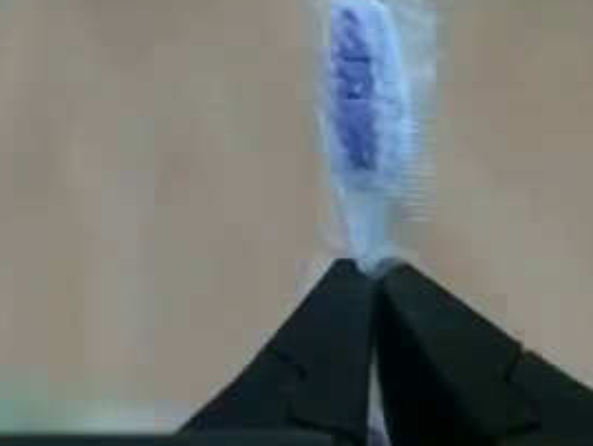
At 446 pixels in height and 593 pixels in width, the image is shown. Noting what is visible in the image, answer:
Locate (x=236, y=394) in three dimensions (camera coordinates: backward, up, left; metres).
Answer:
(-0.066, -0.015, 0.005)

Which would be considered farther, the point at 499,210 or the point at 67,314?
the point at 499,210

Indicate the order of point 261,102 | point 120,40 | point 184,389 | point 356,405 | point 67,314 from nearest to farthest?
point 356,405, point 184,389, point 67,314, point 261,102, point 120,40

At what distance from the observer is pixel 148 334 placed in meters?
0.259

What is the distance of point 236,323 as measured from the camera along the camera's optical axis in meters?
0.261

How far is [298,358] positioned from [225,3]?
0.374 metres

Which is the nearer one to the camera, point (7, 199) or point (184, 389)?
point (184, 389)

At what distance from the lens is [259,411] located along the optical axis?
63mm

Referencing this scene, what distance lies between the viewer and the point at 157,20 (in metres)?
0.406

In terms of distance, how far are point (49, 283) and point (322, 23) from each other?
0.209m

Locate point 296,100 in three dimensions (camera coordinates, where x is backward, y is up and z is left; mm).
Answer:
(-348, 61, 0)

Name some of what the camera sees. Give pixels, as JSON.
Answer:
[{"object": "toothbrush", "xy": [360, 115]}]

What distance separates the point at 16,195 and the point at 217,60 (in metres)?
0.126

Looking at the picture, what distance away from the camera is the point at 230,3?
415 mm

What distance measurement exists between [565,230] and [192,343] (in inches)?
5.90

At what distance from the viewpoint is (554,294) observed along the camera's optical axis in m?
0.261

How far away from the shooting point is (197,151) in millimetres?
326

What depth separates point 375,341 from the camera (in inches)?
3.55
